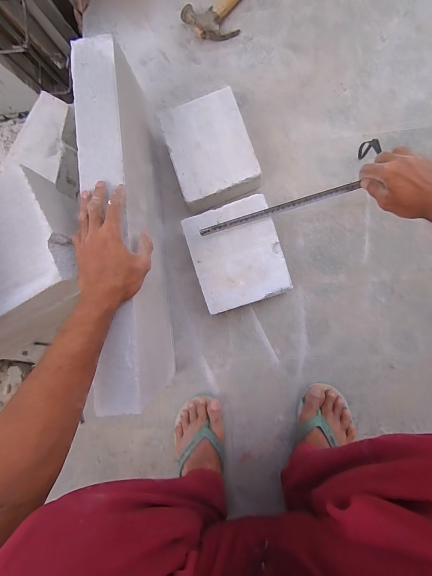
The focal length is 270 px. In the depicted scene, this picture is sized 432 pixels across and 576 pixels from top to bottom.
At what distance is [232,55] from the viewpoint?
59.4cm

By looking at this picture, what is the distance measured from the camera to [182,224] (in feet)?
1.71

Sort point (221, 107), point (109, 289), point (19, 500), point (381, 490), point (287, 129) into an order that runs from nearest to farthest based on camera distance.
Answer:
1. point (381, 490)
2. point (19, 500)
3. point (109, 289)
4. point (221, 107)
5. point (287, 129)

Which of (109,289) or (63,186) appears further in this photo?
(63,186)

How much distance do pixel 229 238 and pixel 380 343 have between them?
365mm

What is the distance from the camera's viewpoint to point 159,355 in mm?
482

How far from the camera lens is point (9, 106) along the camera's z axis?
29.29 inches

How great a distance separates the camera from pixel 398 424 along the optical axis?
20.42 inches

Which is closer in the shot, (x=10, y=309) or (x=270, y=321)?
(x=10, y=309)

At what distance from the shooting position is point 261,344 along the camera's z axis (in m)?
0.57

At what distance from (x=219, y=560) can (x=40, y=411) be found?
0.850 feet

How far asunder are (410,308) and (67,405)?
607 millimetres

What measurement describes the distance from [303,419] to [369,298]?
27.6 cm

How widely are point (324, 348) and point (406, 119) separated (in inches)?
19.43

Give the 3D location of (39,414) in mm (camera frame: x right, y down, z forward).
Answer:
(-189, 135, 287)

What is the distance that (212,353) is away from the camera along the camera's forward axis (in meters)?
0.58

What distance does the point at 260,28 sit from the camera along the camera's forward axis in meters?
0.59

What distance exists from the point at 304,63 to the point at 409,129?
0.841 feet

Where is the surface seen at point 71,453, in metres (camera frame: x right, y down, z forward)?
(-0.314, 0.362, 0.586)

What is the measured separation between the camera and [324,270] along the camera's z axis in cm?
55.5

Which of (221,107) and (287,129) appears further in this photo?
(287,129)

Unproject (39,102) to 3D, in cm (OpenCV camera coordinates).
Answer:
(-37.1, -39.0, 56.3)

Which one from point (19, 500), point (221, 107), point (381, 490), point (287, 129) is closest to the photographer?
point (381, 490)
